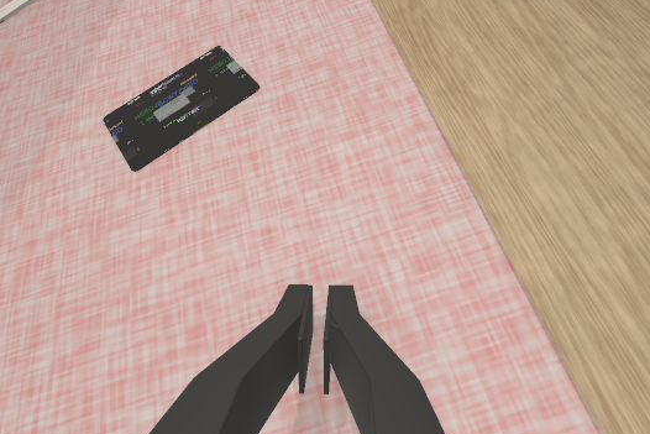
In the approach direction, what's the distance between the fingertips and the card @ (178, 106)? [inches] 4.0 inches
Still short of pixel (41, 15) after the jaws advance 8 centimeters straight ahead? Yes
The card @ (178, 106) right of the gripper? No
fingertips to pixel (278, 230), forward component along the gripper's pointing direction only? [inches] 1.5 inches
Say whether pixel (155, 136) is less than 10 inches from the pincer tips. Yes
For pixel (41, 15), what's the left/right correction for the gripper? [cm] Left: 23.0 centimeters
